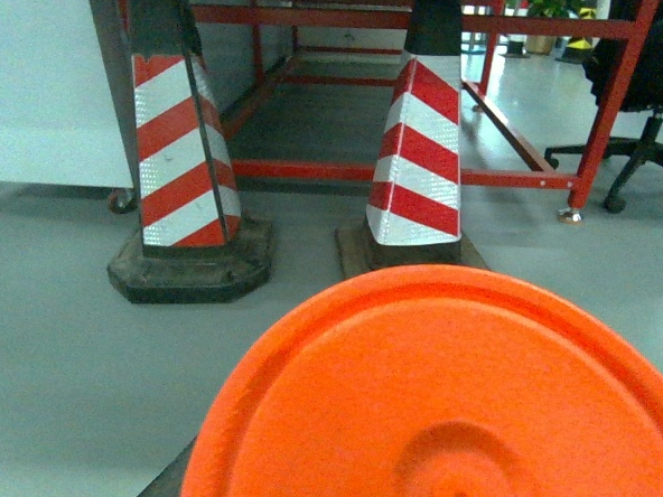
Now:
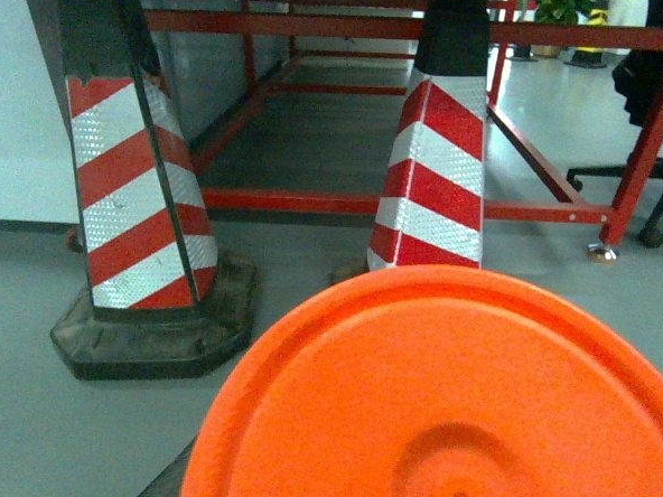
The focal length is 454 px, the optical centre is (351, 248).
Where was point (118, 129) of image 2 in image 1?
[170, 96]
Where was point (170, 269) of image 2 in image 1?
[207, 213]
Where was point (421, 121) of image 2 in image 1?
[409, 92]
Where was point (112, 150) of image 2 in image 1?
[166, 113]
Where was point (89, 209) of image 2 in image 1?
[144, 162]
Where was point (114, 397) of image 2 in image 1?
[162, 316]
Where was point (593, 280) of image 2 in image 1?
[560, 237]
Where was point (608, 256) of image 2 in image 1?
[575, 219]
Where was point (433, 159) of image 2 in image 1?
[419, 123]
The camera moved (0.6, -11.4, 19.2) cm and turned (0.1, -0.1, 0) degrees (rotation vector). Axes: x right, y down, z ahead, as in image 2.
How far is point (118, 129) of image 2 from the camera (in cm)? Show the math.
Same point in image 1: (170, 96)
Lens distortion: small
Without the rotation = (170, 96) rotated by (-0.1, 0.1, 0) degrees = (171, 97)
Shift in x = 171 − 118 = 53 px
Pixels from centre = 171 − 351 = -180 px
Depth = (focal length × move right − pixels from centre × move ahead) / shift = (454 × 0.6 − (-180) × 19.2) / 53 = (272.4 − (-3456)) / 53 = 3728.4 / 53 = 70.3 cm
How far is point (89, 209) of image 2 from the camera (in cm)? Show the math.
Same point in image 1: (144, 162)
Lens distortion: small
Without the rotation = (144, 162) rotated by (-0.1, 0.1, 0) degrees = (145, 163)
Shift in x = 145 − 89 = 56 px
Pixels from centre = 145 − 351 = -206 px
Depth = (focal length × move right − pixels from centre × move ahead) / shift = (454 × 0.6 − (-206) × 19.2) / 56 = (272.4 − (-3955.2)) / 56 = 4227.6 / 56 = 75.5 cm
